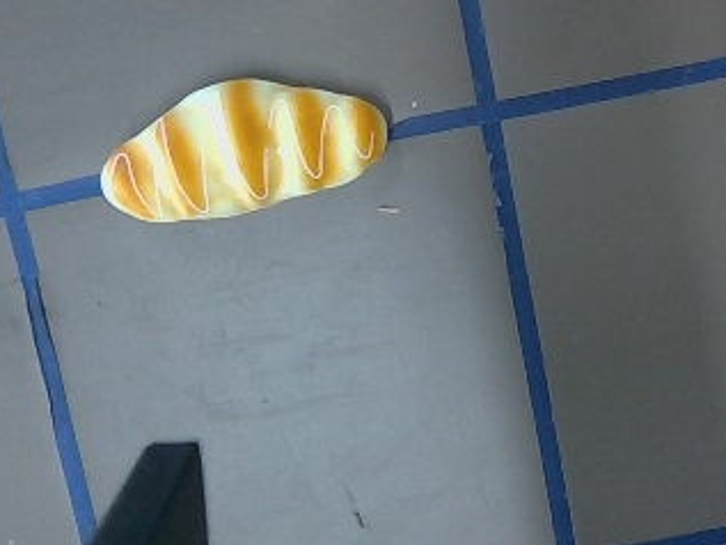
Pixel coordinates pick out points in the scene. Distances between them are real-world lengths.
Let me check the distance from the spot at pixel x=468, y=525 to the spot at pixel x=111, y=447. 7.4 inches
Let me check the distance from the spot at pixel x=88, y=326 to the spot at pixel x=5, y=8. 6.3 inches
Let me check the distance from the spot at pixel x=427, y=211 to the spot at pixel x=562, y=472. 6.0 inches
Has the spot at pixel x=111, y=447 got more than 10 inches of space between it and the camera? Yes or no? Yes
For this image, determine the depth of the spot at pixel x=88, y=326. 21.8 inches
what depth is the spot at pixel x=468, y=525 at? 22.2 inches
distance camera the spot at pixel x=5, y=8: 20.7 inches
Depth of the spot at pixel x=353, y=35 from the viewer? 20.4 inches
